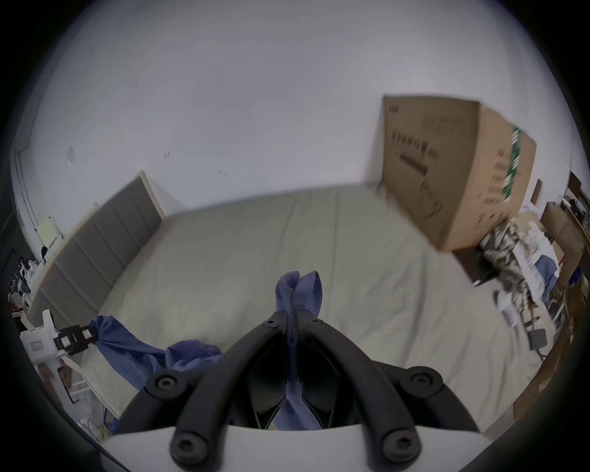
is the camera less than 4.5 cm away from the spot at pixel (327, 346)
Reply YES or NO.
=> NO.
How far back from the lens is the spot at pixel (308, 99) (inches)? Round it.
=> 27
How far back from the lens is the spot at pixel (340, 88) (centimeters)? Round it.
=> 63
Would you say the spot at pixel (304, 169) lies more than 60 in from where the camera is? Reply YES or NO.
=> NO.
